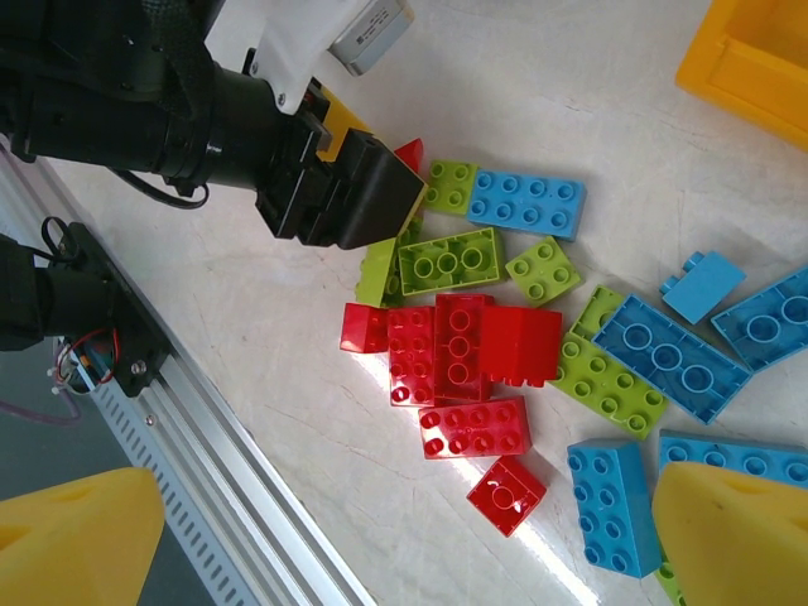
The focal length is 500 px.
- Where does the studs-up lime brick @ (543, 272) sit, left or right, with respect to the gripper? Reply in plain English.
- From the hand's current position, the studs-up lime brick @ (543, 272) is to the right.
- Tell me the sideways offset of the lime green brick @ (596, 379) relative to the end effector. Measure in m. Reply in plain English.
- In the left-right direction, the lime green brick @ (596, 379) is displaced from the claw by 0.108 m to the right.
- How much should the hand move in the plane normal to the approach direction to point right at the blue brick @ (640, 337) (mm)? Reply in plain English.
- Aligning the claw with the blue brick @ (640, 337) in the gripper frame takes 119 mm to the right and 51 mm down.
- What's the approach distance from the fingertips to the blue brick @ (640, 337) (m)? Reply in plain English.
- In the pointing direction, the distance still to close between the jaws and the blue brick @ (640, 337) is 0.147 m.
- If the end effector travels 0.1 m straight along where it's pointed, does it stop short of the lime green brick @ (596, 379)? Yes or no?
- Yes
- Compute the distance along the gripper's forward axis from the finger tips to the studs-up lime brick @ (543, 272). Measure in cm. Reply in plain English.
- Counting only the direction the gripper points, the studs-up lime brick @ (543, 272) is ahead of the jaw tips by 19.4 cm.
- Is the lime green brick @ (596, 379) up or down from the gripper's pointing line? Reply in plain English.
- To aim directly at the lime green brick @ (596, 379), the end effector must shift, in its own frame, down.
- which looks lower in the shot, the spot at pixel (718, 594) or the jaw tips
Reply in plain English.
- In the shot, the spot at pixel (718, 594) appears lower than the jaw tips.
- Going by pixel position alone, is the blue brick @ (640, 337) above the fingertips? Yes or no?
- Yes.
